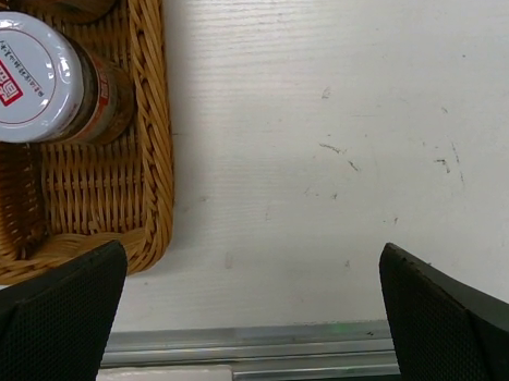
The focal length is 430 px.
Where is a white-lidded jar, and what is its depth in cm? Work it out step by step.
Pixel: (25, 85)
Endpoints: (6, 140), (68, 39)
Apparent size = √((68 - 6)² + (140 - 39)²) = 119 px
True size ≈ 5.7 cm
Depth = focal length · true size / apparent size = 430 · 5.7 / 119 = 20.6 cm
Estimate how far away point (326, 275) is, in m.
0.336
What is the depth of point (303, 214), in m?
0.325
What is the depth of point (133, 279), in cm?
33.1
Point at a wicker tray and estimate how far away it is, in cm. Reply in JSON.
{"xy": [9, 210], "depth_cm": 26.5}
